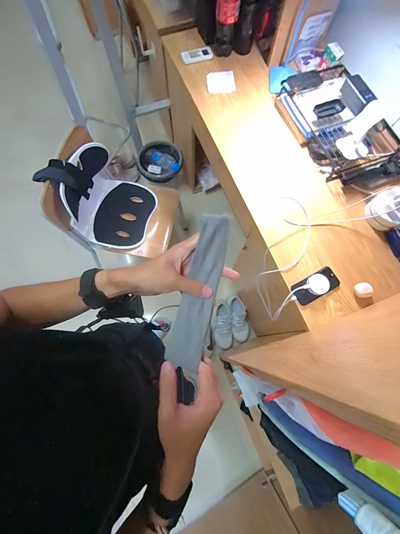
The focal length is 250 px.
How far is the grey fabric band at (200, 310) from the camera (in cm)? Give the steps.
Edges: (228, 219), (178, 398)
Real size ≈ 26.3 cm
Size in the image = sqrt((228 - 178)^2 + (398 - 219)^2) = 186 px
Depth = focal length * real size / size in the image = 250 * 26.3 / 186 = 35.3 cm
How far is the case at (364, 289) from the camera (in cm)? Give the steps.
Edges: (353, 290), (373, 290)
Real size ≈ 6.0 cm
Size in the image = 373 - 353 = 20 px
Depth = focal length * real size / size in the image = 250 * 6.0 / 20 = 75.0 cm
